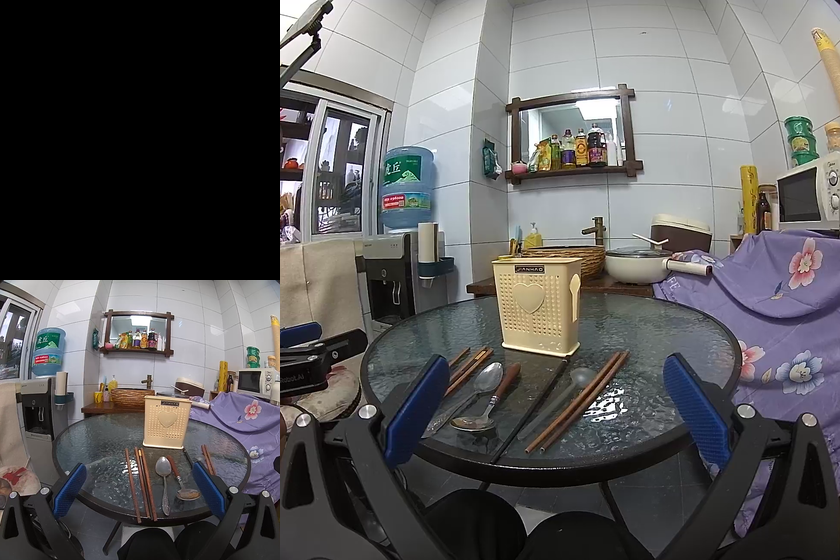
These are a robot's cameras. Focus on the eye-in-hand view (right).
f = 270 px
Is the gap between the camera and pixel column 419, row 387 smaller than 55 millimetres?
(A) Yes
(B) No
(B)
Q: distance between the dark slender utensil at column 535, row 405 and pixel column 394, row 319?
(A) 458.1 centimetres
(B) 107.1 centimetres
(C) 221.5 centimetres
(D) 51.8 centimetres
(B)
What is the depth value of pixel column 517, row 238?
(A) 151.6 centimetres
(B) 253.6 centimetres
(A)
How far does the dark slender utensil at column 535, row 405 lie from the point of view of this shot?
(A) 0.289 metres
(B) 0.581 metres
(A)
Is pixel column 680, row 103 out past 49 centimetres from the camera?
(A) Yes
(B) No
(A)
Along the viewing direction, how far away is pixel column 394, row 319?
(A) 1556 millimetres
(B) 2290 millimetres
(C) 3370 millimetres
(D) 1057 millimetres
(D)
